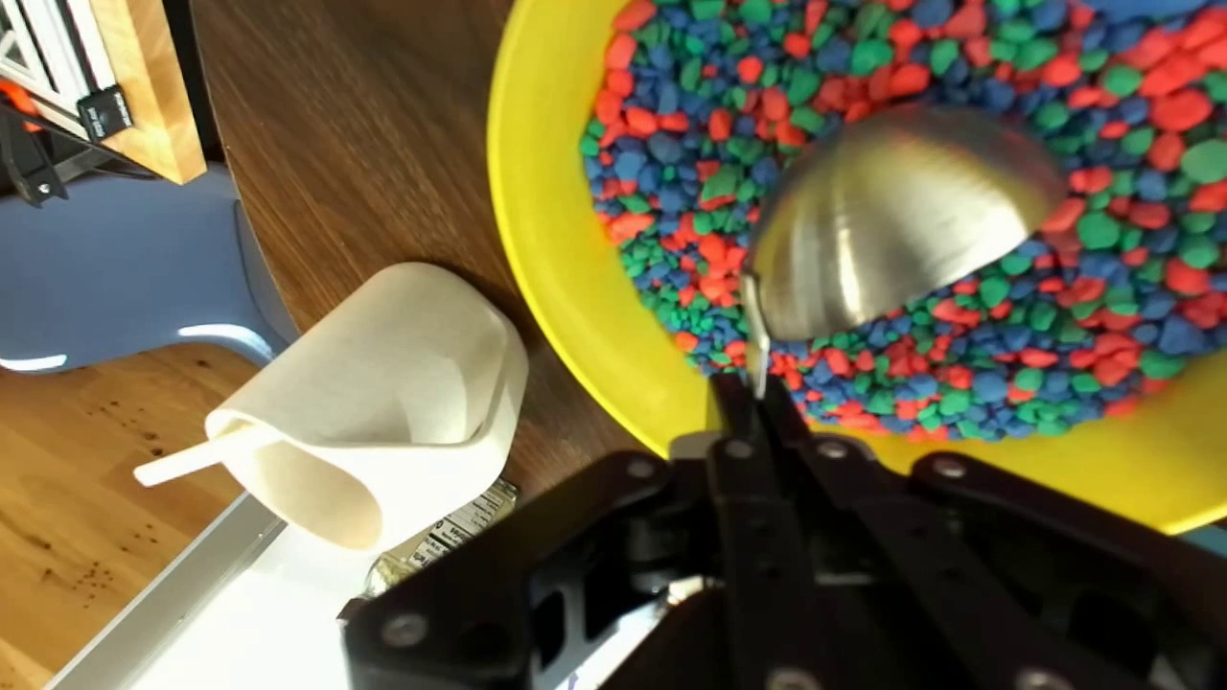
> Not the length, the width: how wide is the silver ladle located at (901, 216)? Round it.
4 cm
> Who is nearer to the camera, the cereal located at (671, 182) or the silver ladle located at (901, 216)?
the silver ladle
> Between the silver ladle located at (901, 216) and the yellow bowl located at (556, 250), how far is it? Round it.
9 cm
